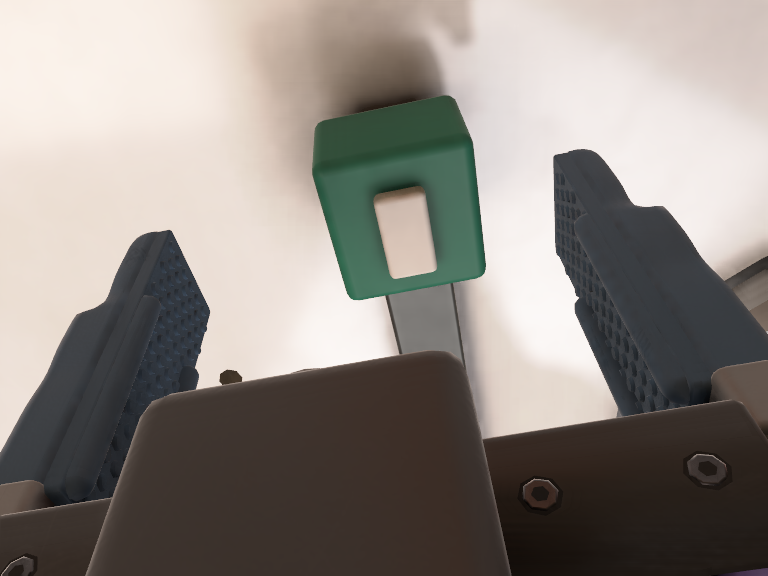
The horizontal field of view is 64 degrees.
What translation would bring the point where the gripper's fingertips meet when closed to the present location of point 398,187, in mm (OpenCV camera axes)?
(8, -18, 31)

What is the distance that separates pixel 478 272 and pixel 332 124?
0.231 feet

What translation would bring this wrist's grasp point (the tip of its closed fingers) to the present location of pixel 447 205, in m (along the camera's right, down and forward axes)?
(0.024, -0.013, 0.036)

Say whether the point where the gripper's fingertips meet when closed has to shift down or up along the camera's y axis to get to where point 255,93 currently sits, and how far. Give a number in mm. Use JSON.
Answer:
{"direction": "up", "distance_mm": 58}

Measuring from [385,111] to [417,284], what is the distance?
59 mm

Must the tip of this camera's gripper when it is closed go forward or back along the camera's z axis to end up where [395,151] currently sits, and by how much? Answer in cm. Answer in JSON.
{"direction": "forward", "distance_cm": 2.5}

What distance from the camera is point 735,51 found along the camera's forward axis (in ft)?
0.731

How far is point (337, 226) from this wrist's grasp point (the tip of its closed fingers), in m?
0.040

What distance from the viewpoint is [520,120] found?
23.4cm

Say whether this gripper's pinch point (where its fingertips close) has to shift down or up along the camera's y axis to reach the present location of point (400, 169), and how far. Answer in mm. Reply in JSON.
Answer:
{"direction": "up", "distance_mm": 23}

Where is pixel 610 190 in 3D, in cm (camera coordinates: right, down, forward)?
(4.7, -2.0, 12.8)

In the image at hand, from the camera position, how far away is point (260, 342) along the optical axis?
0.968 ft

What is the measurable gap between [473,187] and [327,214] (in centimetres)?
4.7

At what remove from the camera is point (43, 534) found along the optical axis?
0.075 meters

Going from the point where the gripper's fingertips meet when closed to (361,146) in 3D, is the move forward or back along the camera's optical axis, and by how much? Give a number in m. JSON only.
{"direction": "forward", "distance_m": 0.030}

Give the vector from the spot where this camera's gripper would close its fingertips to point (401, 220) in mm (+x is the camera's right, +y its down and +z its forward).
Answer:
(9, -8, 31)

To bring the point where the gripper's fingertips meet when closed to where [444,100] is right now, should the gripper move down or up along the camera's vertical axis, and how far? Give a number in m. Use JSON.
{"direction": "up", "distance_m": 0.050}

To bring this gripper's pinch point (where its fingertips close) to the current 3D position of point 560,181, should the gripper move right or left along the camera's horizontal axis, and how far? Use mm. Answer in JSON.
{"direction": "right", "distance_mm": 44}

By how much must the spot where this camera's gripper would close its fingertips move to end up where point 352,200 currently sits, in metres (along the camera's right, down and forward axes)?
(-0.006, -0.014, 0.033)

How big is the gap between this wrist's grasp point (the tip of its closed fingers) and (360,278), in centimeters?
5.2
